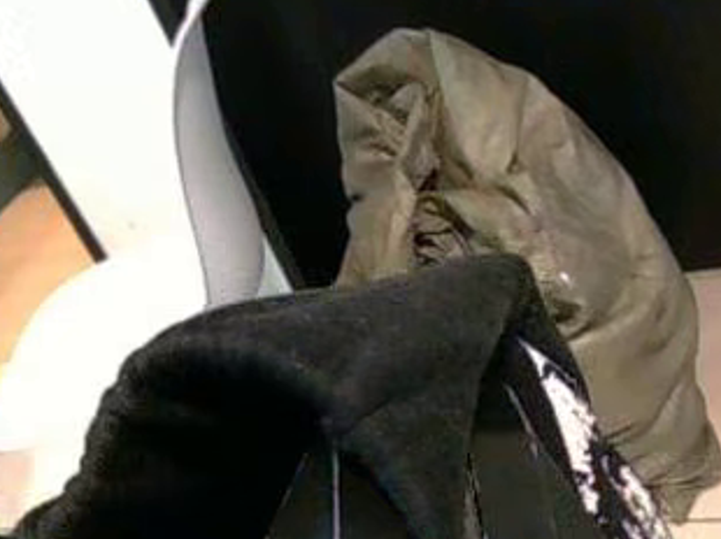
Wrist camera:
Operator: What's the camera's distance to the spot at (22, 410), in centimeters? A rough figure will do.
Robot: approximately 112 cm
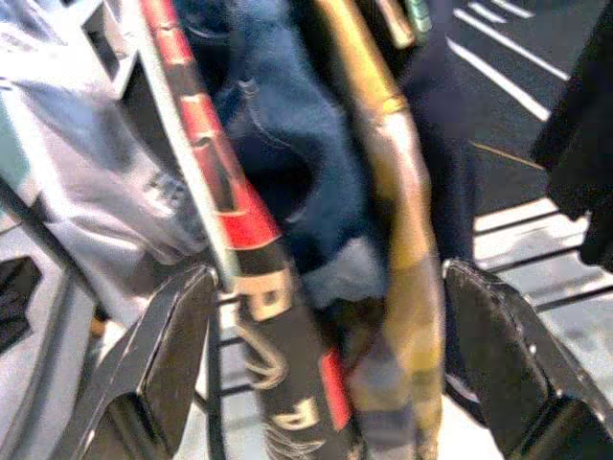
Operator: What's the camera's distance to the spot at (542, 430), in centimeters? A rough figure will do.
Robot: approximately 7 cm
